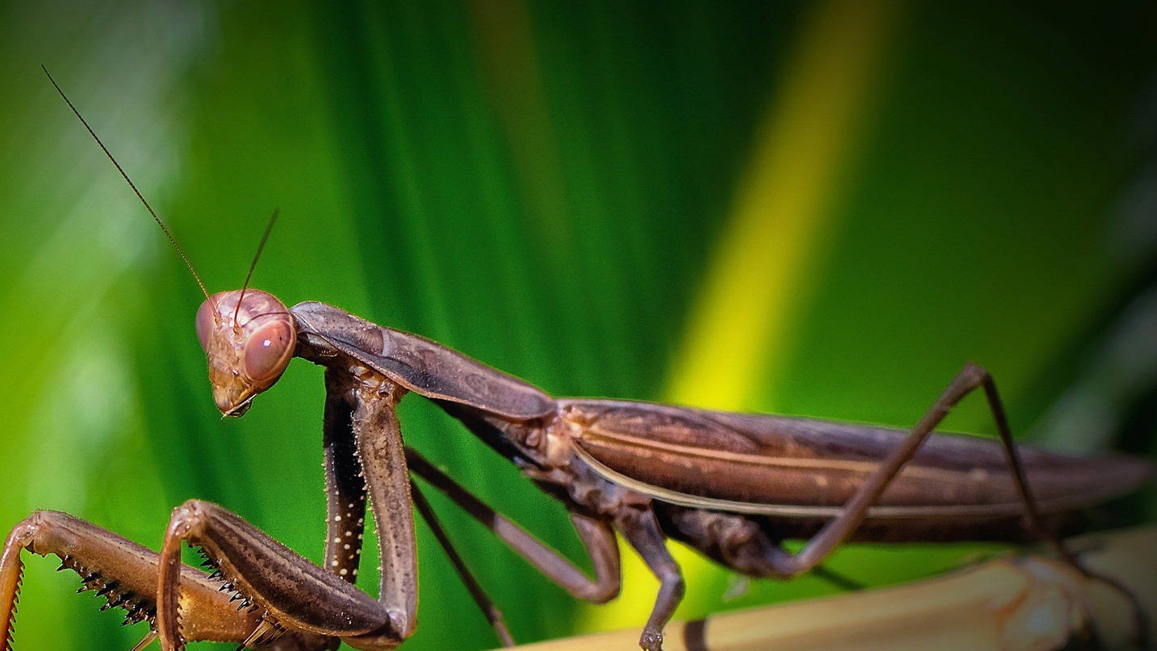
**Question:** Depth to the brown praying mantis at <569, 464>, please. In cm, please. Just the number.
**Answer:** 6.0

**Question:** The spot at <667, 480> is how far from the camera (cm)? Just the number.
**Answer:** 6.2

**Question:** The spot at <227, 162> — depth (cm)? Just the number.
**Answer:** 5.1

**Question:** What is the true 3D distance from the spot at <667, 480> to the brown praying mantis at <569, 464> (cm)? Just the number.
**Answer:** 0.7

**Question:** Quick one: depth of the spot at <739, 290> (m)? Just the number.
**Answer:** 0.067

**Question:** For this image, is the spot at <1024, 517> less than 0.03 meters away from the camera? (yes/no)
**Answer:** No

